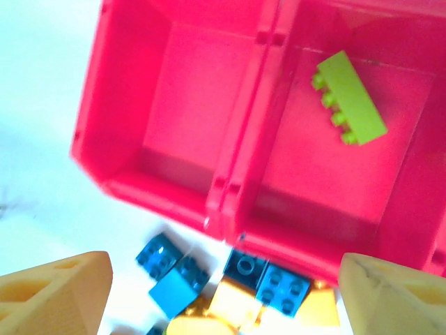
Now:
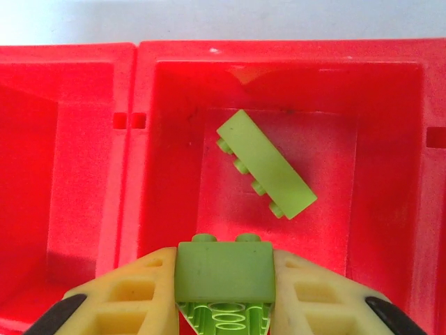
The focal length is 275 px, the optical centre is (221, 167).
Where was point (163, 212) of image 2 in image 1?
[270, 118]
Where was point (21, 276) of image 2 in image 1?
[126, 158]
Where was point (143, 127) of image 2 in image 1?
[279, 46]
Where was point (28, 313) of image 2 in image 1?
[136, 183]
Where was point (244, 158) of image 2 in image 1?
[336, 91]
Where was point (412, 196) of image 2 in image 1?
out of view
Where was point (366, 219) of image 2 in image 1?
[422, 156]
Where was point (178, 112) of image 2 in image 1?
[295, 42]
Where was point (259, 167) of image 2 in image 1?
[346, 100]
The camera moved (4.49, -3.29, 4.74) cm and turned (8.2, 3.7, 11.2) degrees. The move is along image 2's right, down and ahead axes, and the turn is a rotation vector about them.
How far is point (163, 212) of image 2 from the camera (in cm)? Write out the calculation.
In image 1: (270, 118)
Lens distortion: small
Corrected for the turn = (270, 118) rotated by (-8.2, -3.7, -11.2) degrees = (245, 151)
Parallax in x = 245 - 163 = 82 px
Pixels from centre = 245 - 221 = 24 px
Depth = (focal length · move right - pixels from centre · move ahead) / parallax = (275 · 4.49 - 24 · 4.74) / 82 = (1234.75 - 113.76) / 82 = 1120.99 / 82 = 13.7 cm
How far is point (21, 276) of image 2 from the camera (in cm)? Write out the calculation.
In image 1: (126, 158)
Lens distortion: small
Corrected for the turn = (126, 158) rotated by (-8.2, -3.7, -11.2) degrees = (109, 219)
Parallax in x = 109 - 21 = 88 px
Pixels from centre = 109 - 221 = -112 px
Depth = (focal length · move right - pixels from centre · move ahead) / parallax = (275 · 4.49 - (-112) · 4.74) / 88 = (1234.75 - (-530.88)) / 88 = 1765.63 / 88 = 20.1 cm
